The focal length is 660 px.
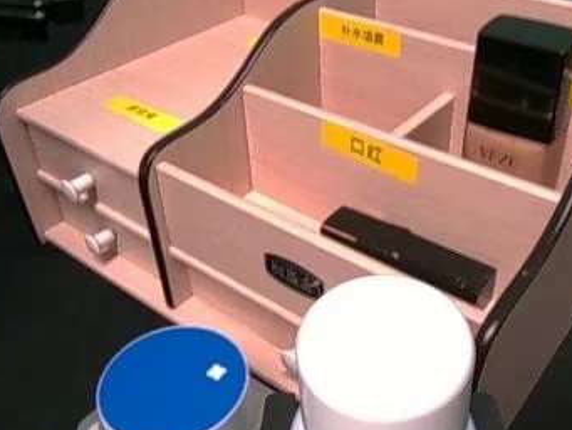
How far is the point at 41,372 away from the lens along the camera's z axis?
318 mm

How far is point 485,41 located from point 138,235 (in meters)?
0.19

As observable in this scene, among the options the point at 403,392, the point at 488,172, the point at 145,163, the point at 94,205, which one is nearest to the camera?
the point at 403,392

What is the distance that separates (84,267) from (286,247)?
16.5 cm

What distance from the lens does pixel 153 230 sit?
0.31 m

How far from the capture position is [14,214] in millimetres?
422

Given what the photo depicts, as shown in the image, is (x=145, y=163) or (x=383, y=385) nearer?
(x=383, y=385)

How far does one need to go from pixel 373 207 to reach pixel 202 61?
15.8 centimetres

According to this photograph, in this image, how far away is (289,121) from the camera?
303 millimetres

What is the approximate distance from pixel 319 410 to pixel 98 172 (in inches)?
9.45

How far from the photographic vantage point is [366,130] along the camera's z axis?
27.6cm

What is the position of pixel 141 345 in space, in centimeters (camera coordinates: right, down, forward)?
(-5.4, 4.9, 25.5)

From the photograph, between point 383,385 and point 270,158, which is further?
point 270,158

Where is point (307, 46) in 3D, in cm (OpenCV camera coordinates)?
(1.2, -8.7, 34.0)

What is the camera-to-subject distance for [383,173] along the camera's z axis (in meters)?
0.28

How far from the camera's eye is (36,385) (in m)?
0.31

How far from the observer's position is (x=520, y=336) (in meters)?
0.23

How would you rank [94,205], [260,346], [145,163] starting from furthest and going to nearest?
[94,205] > [260,346] > [145,163]

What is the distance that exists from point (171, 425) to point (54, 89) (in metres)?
0.21

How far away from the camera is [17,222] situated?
413 mm

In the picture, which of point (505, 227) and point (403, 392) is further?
point (505, 227)

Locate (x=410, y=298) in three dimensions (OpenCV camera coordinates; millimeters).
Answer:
(25, 17, 131)

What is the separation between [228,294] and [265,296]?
0.03 metres
